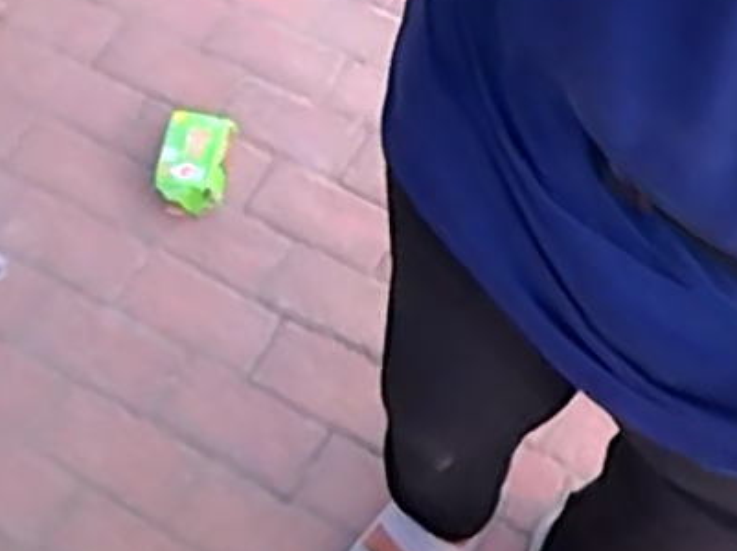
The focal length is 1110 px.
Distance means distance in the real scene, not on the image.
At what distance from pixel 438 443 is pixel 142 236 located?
65.5 centimetres

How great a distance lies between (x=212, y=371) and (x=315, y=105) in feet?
1.19

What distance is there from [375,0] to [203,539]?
2.459 ft

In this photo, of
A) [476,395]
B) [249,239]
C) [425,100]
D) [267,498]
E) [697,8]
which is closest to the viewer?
[697,8]

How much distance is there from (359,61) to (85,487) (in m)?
0.64

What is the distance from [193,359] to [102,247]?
0.19 metres

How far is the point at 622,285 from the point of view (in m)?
0.45

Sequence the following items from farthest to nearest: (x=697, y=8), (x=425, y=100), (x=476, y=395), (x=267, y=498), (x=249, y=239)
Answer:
(x=249, y=239)
(x=267, y=498)
(x=476, y=395)
(x=425, y=100)
(x=697, y=8)

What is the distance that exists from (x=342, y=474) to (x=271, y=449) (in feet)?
0.29

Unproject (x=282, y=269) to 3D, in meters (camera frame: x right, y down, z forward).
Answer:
(-0.109, -0.008, 1.391)

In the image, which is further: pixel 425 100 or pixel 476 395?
pixel 476 395

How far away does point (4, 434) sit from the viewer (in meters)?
1.26

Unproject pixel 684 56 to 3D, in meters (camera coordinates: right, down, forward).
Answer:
(0.073, -0.051, 0.258)

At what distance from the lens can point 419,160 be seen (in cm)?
56.9

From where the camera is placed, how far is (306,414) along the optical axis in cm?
131.5

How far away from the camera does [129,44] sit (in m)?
1.57

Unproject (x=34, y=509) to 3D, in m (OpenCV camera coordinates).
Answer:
(-0.369, 0.258, 1.223)

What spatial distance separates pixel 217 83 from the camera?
1515mm

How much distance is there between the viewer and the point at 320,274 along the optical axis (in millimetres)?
1387

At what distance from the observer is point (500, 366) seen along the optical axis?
0.77 metres

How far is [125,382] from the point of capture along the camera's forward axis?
131.5 centimetres

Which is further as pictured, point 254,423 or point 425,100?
point 254,423
